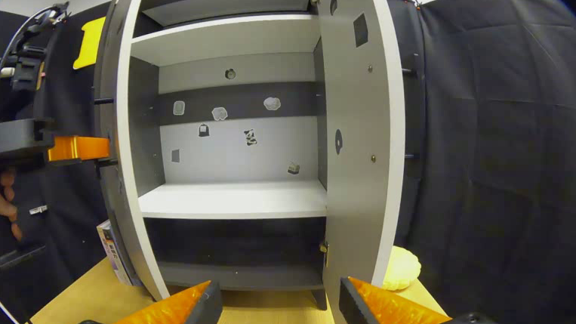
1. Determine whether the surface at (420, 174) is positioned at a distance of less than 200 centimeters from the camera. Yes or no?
Yes.
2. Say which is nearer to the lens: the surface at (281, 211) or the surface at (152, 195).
surface at (281, 211)
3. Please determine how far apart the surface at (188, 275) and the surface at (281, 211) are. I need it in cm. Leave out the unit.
31.7
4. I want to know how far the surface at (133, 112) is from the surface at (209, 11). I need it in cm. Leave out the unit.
43.3
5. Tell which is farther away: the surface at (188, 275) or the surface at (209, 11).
surface at (209, 11)
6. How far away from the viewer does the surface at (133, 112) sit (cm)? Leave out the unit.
53.6
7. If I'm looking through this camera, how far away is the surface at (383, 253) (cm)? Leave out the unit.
20.8
